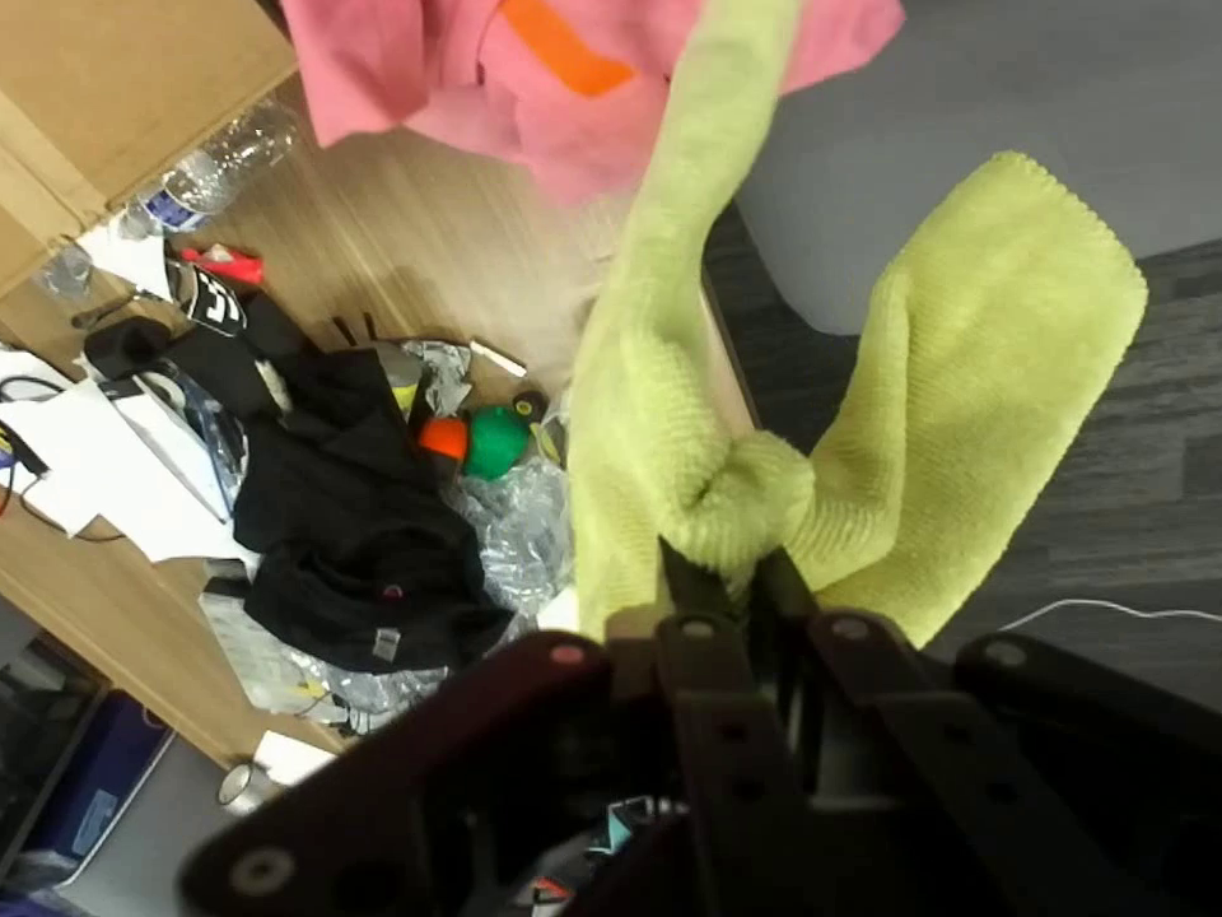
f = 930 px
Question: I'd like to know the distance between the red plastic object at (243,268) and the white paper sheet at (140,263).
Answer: 10.5 centimeters

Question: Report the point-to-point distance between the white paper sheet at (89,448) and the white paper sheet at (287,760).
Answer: 87.3 centimeters

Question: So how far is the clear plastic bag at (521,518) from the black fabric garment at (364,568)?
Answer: 16.4 centimeters

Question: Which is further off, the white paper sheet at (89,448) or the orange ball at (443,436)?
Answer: the white paper sheet

